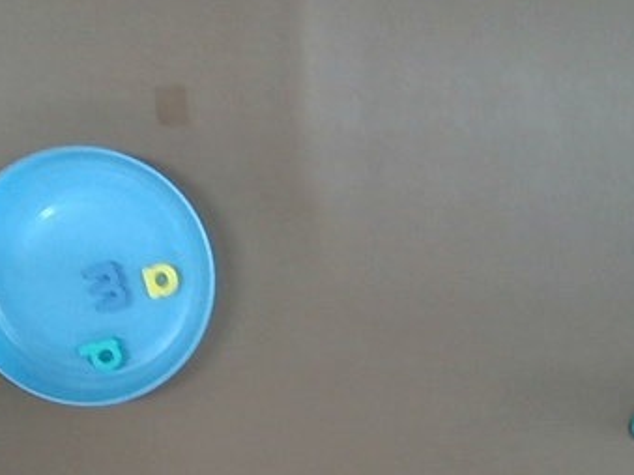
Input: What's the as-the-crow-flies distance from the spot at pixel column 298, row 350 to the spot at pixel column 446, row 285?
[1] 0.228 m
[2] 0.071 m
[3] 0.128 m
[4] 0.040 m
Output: [3]
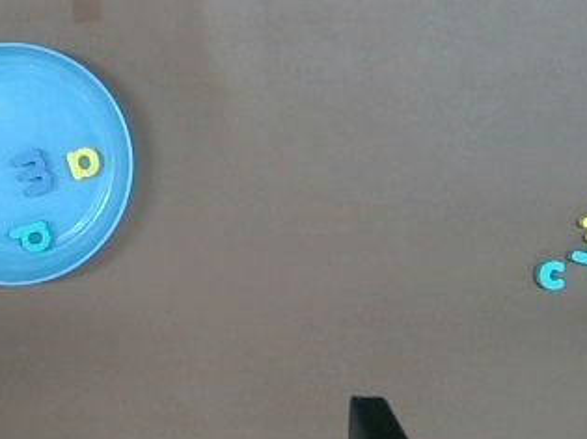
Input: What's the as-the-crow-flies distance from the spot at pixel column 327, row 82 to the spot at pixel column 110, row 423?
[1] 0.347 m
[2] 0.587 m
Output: [1]
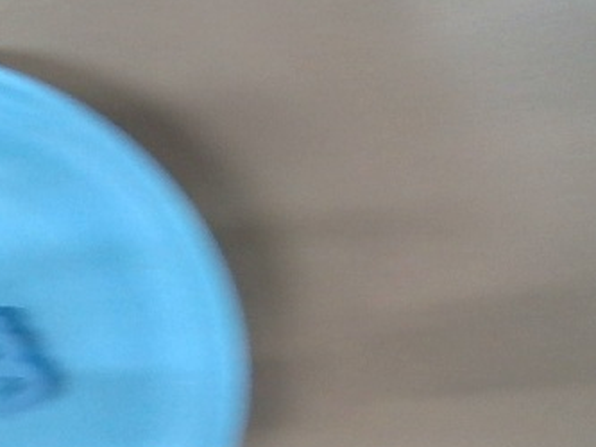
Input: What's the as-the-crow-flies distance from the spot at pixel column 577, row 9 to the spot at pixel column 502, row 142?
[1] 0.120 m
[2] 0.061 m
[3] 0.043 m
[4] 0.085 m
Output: [3]
